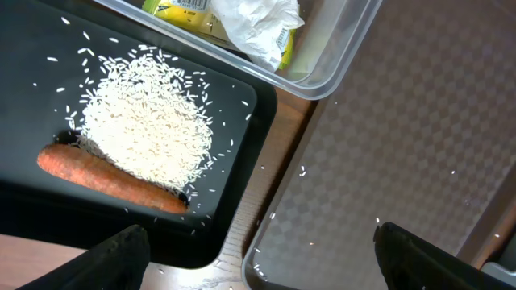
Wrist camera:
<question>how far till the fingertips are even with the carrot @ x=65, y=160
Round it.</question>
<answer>That'd be 0.11 m.</answer>
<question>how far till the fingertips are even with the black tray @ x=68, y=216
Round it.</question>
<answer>That'd be 0.12 m.</answer>
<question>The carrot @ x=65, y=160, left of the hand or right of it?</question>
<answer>It's left for the carrot @ x=65, y=160.</answer>
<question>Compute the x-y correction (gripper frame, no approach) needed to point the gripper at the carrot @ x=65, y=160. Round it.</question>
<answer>To center the carrot @ x=65, y=160 on the tool axis, the gripper moves 0.16 m to the left and 0.03 m down.</answer>
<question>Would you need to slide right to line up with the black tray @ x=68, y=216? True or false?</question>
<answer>False</answer>
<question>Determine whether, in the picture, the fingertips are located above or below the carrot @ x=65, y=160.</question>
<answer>In the picture, the fingertips are below the carrot @ x=65, y=160.</answer>
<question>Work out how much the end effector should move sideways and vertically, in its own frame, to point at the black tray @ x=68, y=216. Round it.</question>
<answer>Shift 0.18 m to the left and 0.09 m down.</answer>
